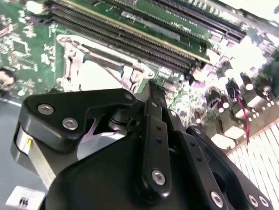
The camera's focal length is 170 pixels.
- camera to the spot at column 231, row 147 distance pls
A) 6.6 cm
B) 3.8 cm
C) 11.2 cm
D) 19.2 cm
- D
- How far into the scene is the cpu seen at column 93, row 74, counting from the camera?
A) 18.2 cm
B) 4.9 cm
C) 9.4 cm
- A
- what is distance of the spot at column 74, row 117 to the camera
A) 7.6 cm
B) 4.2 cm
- A
